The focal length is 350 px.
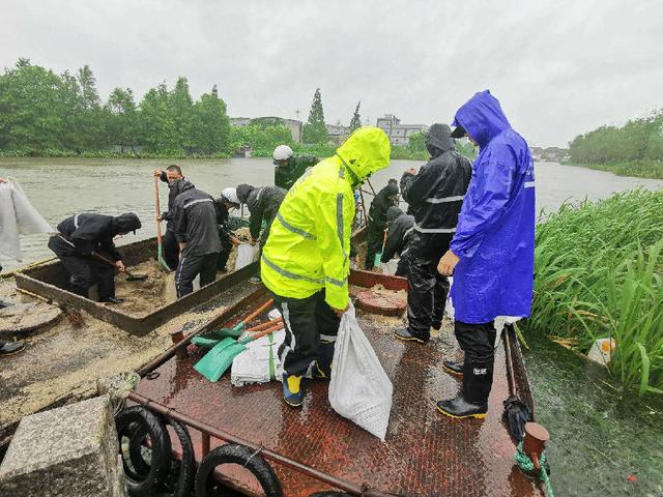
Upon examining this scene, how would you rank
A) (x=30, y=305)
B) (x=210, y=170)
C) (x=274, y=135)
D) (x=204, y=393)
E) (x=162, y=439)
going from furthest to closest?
(x=274, y=135) > (x=210, y=170) > (x=30, y=305) > (x=204, y=393) > (x=162, y=439)

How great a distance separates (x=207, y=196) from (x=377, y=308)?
8.78 ft

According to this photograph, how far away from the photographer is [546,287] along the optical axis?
443 cm

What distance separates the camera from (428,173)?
2.77m

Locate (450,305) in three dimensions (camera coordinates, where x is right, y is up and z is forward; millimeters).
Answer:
(1283, -622, 3791)

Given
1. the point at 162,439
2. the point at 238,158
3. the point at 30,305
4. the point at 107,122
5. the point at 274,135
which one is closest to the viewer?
the point at 162,439

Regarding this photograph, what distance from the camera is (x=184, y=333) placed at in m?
3.59

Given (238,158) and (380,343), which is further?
(238,158)

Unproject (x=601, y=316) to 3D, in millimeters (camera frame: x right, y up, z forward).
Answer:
(3059, -769, 3973)

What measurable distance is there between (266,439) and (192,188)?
3828mm

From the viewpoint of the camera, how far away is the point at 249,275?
5.12 meters

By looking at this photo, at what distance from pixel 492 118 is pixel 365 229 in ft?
19.9

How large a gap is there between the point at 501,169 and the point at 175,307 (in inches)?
136

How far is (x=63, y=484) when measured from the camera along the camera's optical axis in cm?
126

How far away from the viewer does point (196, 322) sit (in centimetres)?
382

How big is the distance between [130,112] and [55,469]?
2206 inches

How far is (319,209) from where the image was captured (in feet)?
6.28

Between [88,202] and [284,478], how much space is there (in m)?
18.4

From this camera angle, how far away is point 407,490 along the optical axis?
1827 millimetres

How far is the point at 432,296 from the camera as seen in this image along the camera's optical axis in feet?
10.0

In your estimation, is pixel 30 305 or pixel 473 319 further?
pixel 30 305

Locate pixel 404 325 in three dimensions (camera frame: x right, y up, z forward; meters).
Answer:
(0.76, -0.80, 3.62)
